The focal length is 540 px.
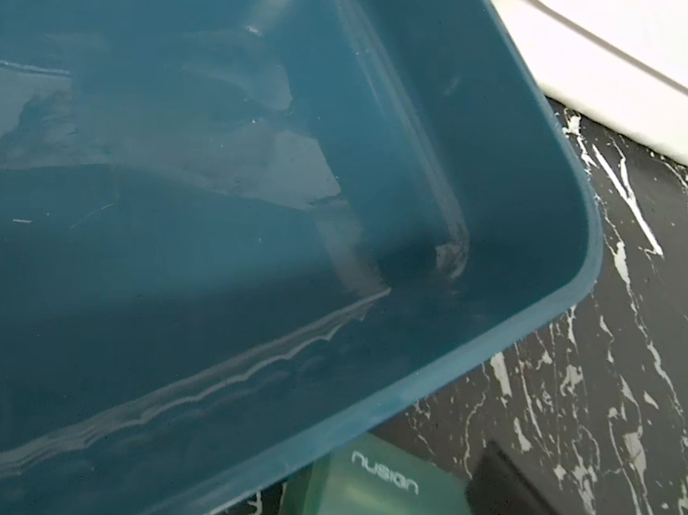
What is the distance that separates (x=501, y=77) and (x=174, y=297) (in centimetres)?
18.0

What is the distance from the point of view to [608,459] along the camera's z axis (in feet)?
1.113

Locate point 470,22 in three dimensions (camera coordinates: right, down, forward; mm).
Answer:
(60, -110, 271)

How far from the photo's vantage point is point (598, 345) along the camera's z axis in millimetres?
364

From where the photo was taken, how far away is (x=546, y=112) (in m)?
0.259

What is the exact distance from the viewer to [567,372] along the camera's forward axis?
0.341 m

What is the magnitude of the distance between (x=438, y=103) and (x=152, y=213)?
0.162 meters

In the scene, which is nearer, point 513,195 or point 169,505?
point 169,505

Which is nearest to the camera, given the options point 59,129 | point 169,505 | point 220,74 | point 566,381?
point 169,505

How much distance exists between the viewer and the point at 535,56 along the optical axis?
36.6cm

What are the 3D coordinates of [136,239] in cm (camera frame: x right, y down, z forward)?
(-8.7, -0.7, 21.2)

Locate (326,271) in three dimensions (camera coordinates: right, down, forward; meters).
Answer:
(-0.011, 0.005, 0.259)

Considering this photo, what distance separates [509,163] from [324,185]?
87 millimetres

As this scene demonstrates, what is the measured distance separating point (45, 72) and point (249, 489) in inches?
6.89

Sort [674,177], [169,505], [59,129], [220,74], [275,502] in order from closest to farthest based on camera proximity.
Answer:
[169,505] → [59,129] → [275,502] → [220,74] → [674,177]

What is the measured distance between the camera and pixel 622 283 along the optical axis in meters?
0.398

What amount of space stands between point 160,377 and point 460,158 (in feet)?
0.592

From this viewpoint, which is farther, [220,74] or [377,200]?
[377,200]

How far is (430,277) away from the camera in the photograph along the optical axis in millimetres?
286

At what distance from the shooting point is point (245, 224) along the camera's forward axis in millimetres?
241

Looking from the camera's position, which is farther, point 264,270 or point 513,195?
point 513,195

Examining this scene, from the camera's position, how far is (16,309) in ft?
0.588

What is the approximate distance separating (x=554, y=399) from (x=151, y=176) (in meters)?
0.239
